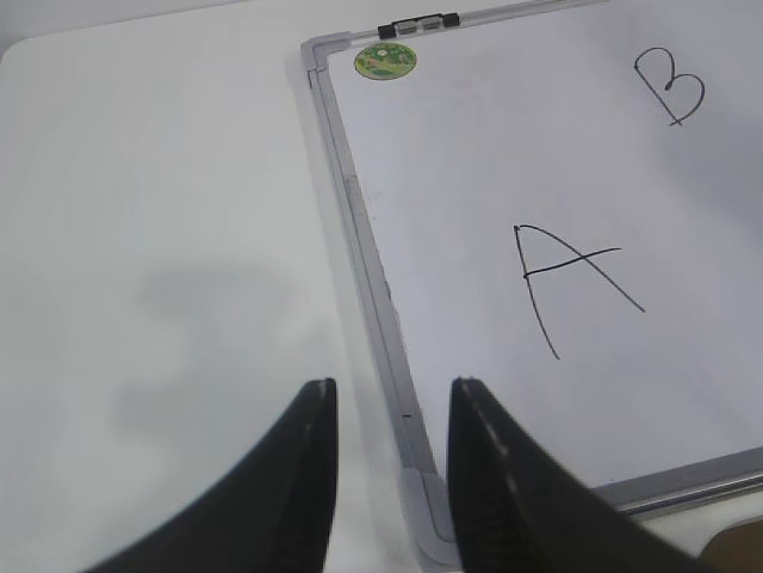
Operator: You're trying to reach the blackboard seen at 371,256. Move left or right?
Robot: left
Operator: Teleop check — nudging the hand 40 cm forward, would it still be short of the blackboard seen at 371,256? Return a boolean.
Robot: false
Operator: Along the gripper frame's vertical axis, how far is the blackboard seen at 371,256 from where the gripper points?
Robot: 6.8 cm down
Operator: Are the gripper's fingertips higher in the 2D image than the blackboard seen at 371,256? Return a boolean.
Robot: false
